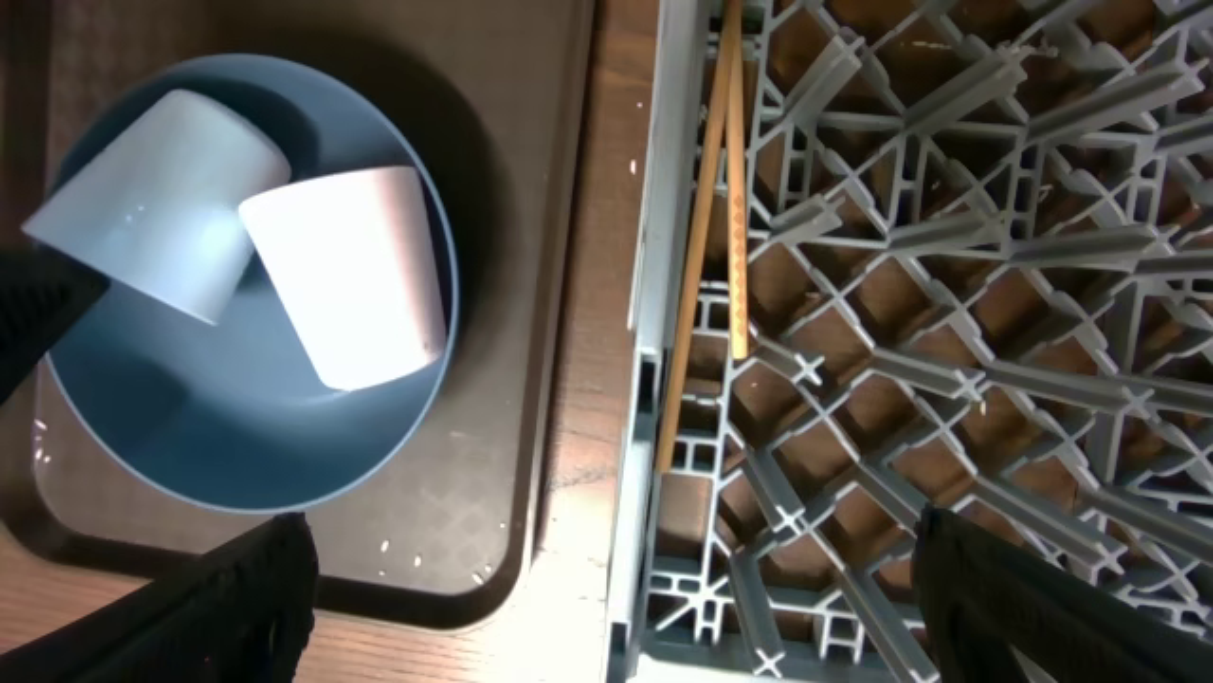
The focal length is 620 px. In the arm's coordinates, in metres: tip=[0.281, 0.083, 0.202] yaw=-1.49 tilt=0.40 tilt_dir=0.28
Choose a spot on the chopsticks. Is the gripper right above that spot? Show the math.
Chopsticks: at (738, 228)
Where the gripper would land: (630, 429)
Error right in the picture: about 0.040 m
Error up in the picture: about 0.072 m
Picture right, in the arm's axes = (cos(yaw), sin(yaw)) = (cos(-1.49), sin(-1.49)) = (0.081, -0.997)
Picture up, in the arm's axes = (-sin(yaw), cos(yaw)) = (0.997, 0.081)
Move = error right * picture right + error up * picture up = 0.040 * (0.081, -0.997) + 0.072 * (0.997, 0.081) = (0.075, -0.034) m
Target = tip + move = (0.281, 0.083) + (0.075, -0.034) = (0.356, 0.049) m
Distance to move = sqrt(0.075^2 + (-0.034)^2) = 0.082 m
Lined up (within 0.02 m)? 0.082 >= 0.02, so no
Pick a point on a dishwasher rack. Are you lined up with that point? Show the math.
Dishwasher rack: at (950, 285)
Where the gripper would land: (630, 429)
Error right in the picture: about 0.144 m
Error up in the picture: about 0.053 m
Picture right, in the arm's axes = (cos(yaw), sin(yaw)) = (cos(-1.49), sin(-1.49)) = (0.081, -0.997)
Picture up, in the arm's axes = (-sin(yaw), cos(yaw)) = (0.997, 0.081)
Move = error right * picture right + error up * picture up = 0.144 * (0.081, -0.997) + 0.053 * (0.997, 0.081) = (0.065, -0.139) m
Target = tip + move = (0.281, 0.083) + (0.065, -0.139) = (0.346, -0.056) m
Distance to move = sqrt(0.065^2 + (-0.139)^2) = 0.153 m
Lined up (within 0.02 m)? 0.153 >= 0.02, so no
